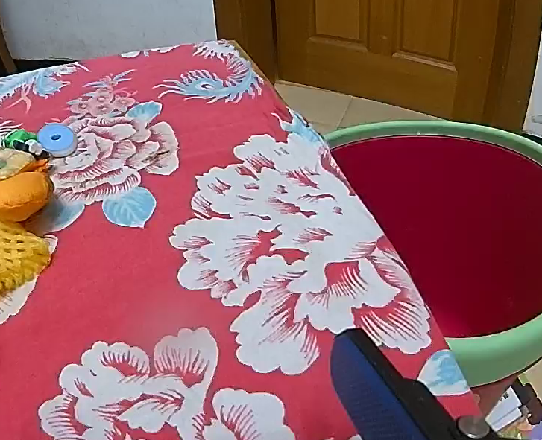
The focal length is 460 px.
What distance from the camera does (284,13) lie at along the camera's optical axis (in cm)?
151.6

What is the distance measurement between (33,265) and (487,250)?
39.1 cm

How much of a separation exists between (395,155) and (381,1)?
1.180m

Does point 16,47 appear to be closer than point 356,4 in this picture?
No

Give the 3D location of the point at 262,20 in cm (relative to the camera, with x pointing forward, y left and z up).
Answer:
(146.0, 0.0, 67.0)

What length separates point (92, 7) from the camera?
146.2 cm

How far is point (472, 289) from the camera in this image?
17.66 inches

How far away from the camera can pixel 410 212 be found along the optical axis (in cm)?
43.4

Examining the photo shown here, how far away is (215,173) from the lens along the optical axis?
11.32 inches

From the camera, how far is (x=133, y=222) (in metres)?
0.250

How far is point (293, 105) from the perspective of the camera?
1538 millimetres

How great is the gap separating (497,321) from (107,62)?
19.30 inches

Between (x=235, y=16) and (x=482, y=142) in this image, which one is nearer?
(x=482, y=142)

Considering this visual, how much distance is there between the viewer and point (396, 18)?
1373 millimetres

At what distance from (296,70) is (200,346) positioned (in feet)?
5.137

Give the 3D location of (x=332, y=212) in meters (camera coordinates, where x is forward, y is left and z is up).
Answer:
(0.258, -0.035, 0.004)

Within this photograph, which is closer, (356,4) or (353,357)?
(353,357)
